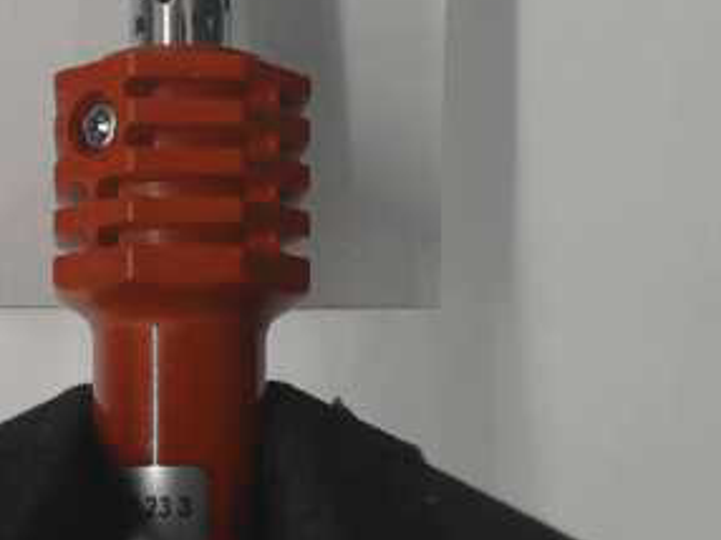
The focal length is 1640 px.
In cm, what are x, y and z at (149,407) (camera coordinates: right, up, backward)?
(-1.9, -1.2, -14.6)

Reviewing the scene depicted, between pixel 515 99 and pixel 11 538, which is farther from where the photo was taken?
pixel 515 99

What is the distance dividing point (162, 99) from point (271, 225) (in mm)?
16

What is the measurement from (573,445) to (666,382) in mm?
15

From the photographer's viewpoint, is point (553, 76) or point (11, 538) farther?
point (553, 76)

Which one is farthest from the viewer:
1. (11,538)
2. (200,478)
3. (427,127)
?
(427,127)

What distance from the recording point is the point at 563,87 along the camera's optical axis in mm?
210

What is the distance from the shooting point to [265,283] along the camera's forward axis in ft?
0.487

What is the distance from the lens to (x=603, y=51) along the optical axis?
0.211m

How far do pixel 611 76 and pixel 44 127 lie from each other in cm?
7.3

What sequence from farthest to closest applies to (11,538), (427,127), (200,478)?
(427,127), (200,478), (11,538)

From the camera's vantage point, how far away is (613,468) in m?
0.213

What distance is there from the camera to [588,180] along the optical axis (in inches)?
8.31

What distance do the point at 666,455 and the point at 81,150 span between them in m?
0.096

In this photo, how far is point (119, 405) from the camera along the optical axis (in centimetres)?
14.7

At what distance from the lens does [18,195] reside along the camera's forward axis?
0.594 ft

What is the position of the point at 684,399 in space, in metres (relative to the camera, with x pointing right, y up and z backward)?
(0.041, -0.017, -0.215)

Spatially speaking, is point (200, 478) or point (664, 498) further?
point (664, 498)

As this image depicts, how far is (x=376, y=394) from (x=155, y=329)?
0.206 feet

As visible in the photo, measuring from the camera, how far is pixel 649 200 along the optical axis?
21.3 centimetres

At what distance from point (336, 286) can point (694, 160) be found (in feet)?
0.174

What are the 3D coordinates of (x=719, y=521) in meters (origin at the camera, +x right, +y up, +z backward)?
(0.046, -0.033, -0.216)

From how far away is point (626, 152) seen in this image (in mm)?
212
